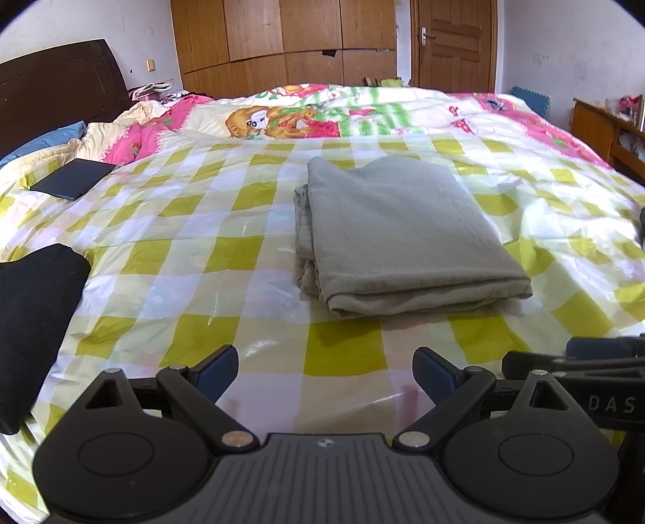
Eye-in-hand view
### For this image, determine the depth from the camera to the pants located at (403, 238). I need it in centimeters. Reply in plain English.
Looking through the camera, the pants located at (403, 238) is about 25.4 centimeters away.

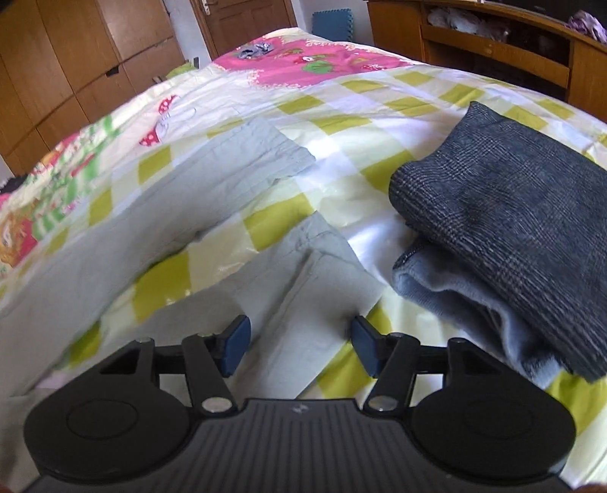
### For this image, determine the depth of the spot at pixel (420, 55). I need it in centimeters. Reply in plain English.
Looking through the camera, the spot at pixel (420, 55) is about 85.1 centimeters away.

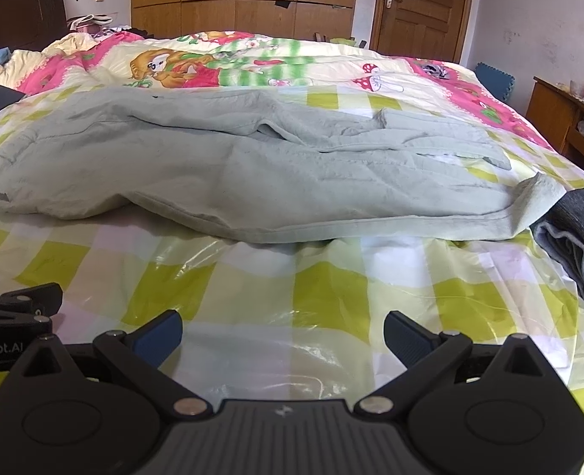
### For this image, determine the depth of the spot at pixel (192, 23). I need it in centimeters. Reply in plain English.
Looking through the camera, the spot at pixel (192, 23) is about 182.9 centimeters away.

